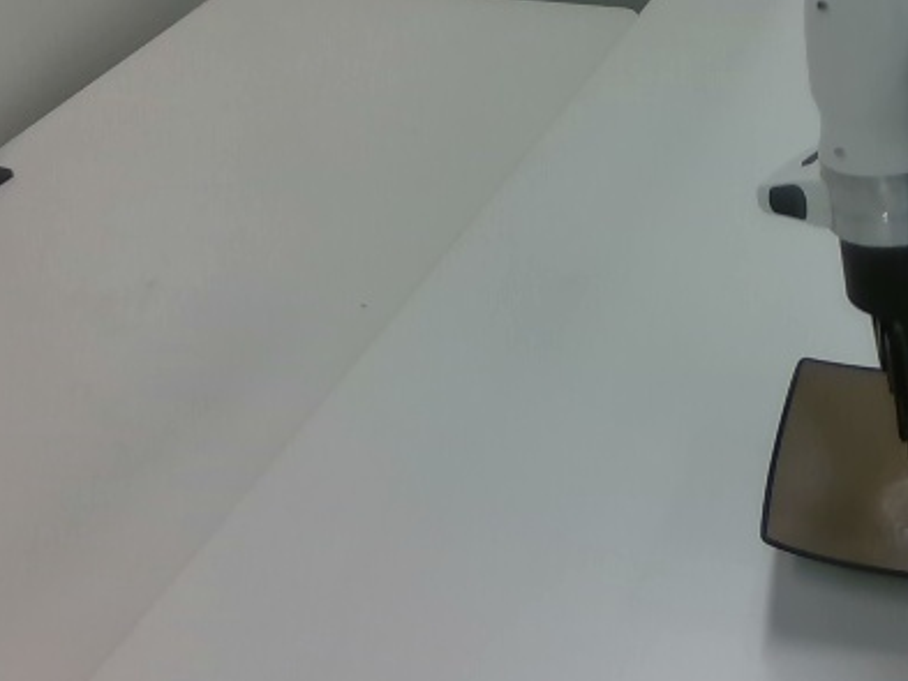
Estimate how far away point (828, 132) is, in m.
0.835
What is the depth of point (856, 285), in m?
0.883
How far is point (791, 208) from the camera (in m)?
0.889
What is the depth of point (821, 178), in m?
0.853
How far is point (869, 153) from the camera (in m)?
0.815
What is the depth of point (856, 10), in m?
0.772
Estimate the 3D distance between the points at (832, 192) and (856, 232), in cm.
2.7
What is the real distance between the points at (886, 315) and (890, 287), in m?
0.021
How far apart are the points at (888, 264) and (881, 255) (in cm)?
0.7
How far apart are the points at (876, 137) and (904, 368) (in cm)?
17.0
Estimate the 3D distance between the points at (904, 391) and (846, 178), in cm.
16.1
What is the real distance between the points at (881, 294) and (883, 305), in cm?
0.8
